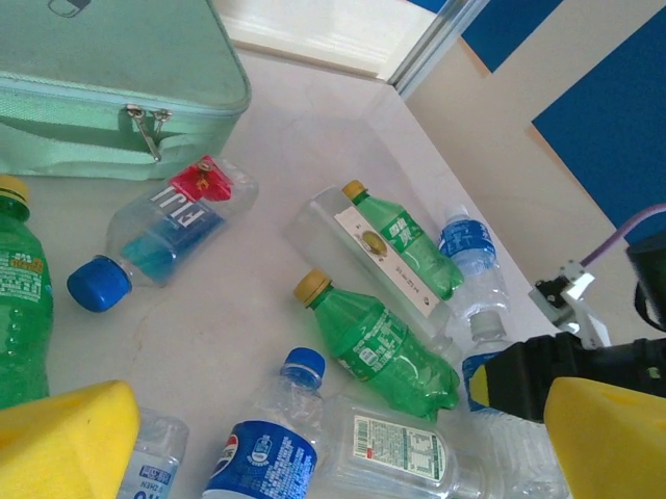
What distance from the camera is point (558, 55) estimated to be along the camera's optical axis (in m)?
0.62

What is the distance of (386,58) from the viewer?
0.75 m

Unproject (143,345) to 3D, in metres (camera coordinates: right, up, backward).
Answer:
(-0.130, -0.066, -0.278)

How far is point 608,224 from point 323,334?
499 millimetres

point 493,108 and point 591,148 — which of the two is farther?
point 493,108

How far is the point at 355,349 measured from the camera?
319 mm

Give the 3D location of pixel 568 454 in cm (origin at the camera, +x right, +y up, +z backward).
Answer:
(5.0, -4.4, -8.6)

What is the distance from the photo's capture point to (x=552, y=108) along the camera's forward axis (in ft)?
2.08

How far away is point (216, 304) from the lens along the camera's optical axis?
12.80 inches

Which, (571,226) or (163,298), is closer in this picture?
(163,298)

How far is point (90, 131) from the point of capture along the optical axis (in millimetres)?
279

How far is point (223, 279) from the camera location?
1.118 feet

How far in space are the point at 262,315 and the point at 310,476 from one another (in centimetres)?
13.7

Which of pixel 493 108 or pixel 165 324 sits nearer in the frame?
pixel 165 324

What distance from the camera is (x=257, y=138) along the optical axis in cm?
46.4

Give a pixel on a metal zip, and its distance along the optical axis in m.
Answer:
(149, 137), 0.291 m

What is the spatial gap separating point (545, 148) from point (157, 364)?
0.64m

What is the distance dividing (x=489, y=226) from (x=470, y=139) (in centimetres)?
15.9
